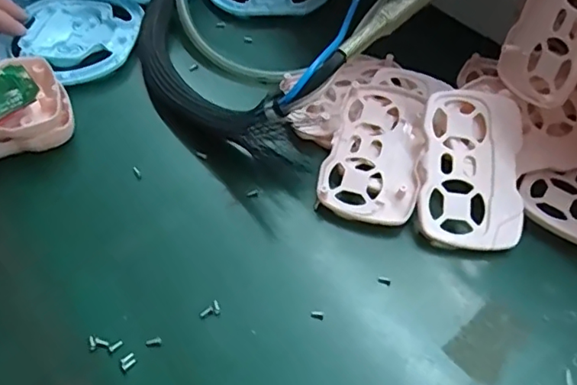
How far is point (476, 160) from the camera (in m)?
0.29
